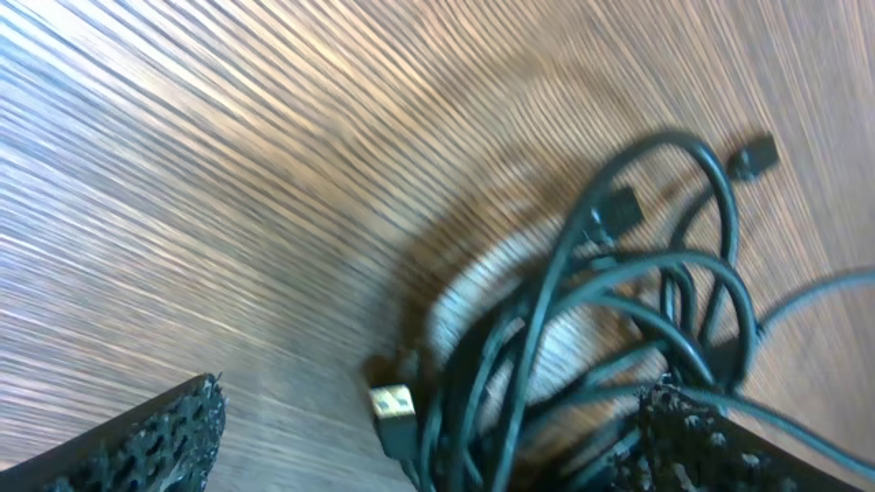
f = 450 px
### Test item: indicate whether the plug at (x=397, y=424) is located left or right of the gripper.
Left.

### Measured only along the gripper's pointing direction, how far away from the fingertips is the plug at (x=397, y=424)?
2.7 cm.

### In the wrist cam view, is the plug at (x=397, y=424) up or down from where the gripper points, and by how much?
3.6 cm down.

